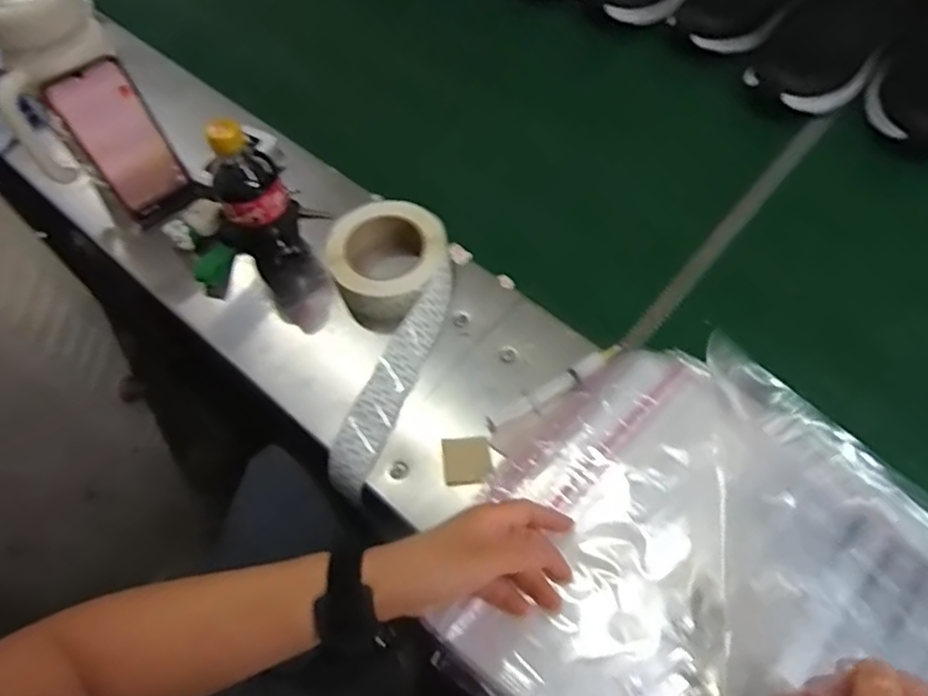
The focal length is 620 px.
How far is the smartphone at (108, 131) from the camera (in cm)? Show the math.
Edges: (73, 71), (169, 214)
Physical span parallel to the image plane ≈ 17.7 cm
Span in pixels = √((169 - 73)² + (214 - 71)²) = 172 px
Distance = focal length × physical span / span in pixels = 620 × 17.7 / 172 = 63.8 cm
